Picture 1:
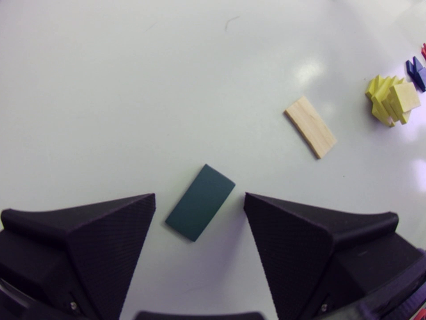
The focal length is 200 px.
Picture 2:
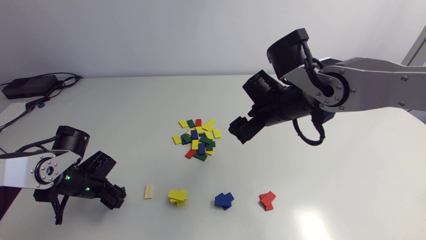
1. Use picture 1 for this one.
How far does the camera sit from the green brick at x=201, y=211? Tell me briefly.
The green brick at x=201, y=211 is at a depth of 112 mm.
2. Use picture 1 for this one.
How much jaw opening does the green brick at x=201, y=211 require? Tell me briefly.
The width across the green brick at x=201, y=211 works out to 22 mm.
